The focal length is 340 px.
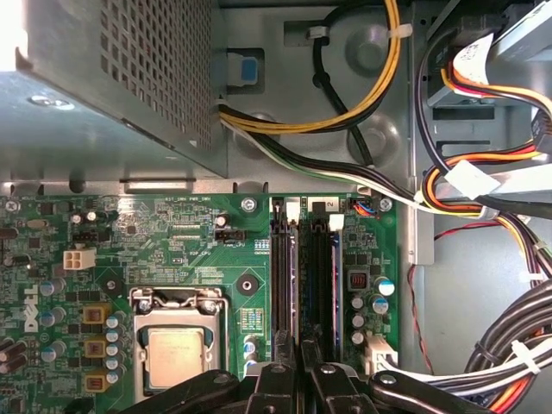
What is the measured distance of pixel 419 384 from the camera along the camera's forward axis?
0.096 meters

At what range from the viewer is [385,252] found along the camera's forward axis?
18.3 centimetres

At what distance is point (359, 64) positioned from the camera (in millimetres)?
193

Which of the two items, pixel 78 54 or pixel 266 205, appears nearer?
pixel 78 54

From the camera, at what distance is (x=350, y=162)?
19.2cm

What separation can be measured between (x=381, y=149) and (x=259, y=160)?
0.229ft

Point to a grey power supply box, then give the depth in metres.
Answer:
(113, 78), 0.068 metres

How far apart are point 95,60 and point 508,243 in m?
0.219

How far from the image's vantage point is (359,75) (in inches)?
7.60

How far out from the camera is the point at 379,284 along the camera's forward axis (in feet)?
0.573

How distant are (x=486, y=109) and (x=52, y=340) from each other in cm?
27.1

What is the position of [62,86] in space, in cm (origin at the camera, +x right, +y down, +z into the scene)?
(-3.3, -1.9, 5.2)

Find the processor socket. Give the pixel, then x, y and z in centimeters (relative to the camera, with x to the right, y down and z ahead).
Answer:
[177,354], at (-5.2, 7.5, 18.0)

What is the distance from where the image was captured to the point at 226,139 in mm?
191

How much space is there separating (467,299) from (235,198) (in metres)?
0.145

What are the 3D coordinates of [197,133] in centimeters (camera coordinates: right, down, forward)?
(-3.0, -3.0, 13.1)

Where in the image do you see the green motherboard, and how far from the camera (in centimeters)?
(173,234), 18.7 centimeters

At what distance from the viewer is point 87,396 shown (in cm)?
18.7

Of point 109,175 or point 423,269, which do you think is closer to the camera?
point 109,175
